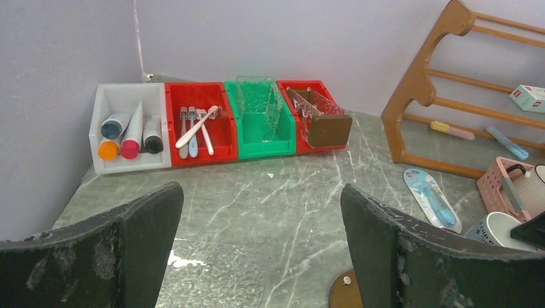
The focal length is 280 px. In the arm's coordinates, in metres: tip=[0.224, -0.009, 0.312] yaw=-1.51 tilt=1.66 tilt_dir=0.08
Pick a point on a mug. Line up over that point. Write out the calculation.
Mug: pixel (489, 231)
Going straight down, the gripper lands: below the picture
Error right in the picture ≈ 0.347 m
Error up in the picture ≈ 0.101 m
Picture right, in the arm's axes = (cos(yaw), sin(yaw)) = (cos(-1.51), sin(-1.51)) = (0.061, -0.998)
Picture up, in the arm's axes = (-sin(yaw), cos(yaw)) = (0.998, 0.061)
Move = error right × picture right + error up × picture up = 0.347 × (0.061, -0.998) + 0.101 × (0.998, 0.061) = (0.122, -0.340) m
Target = tip + move = (0.224, -0.009) + (0.122, -0.340) = (0.346, -0.349) m
Length of the move = √(0.122² + (-0.340)²) = 0.361 m
Already lined up (within 0.02 m)? 0.361 ≥ 0.02, so no
